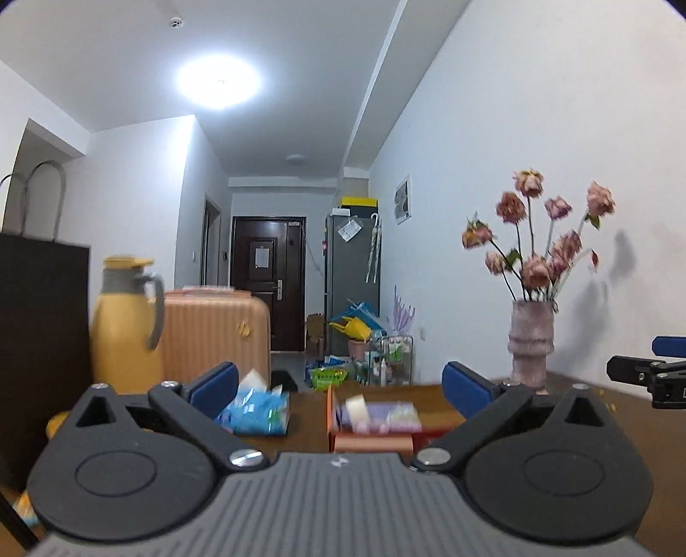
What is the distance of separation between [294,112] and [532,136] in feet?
8.177

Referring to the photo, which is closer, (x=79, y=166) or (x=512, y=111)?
(x=512, y=111)

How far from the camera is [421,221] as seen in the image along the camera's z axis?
217.5 centimetres

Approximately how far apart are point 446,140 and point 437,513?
197.7 centimetres

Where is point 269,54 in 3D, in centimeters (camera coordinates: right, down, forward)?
(-53.9, -171.3, 186.9)

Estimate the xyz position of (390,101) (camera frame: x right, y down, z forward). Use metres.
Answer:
(0.404, -1.546, 2.345)

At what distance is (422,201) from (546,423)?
86.48 inches

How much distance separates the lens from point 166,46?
156.8 centimetres

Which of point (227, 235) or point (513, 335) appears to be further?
point (227, 235)

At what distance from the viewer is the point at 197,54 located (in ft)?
5.719

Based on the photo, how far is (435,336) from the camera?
74.75 inches

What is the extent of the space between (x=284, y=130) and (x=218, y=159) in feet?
3.940

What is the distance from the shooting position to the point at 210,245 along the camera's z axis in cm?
398.9

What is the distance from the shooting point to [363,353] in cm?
275.6

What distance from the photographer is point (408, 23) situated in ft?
4.607

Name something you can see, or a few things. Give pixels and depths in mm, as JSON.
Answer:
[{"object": "blue tissue pack", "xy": [257, 411], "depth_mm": 511}]

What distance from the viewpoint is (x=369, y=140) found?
10.285 ft

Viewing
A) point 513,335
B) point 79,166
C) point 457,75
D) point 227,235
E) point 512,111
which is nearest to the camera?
point 513,335
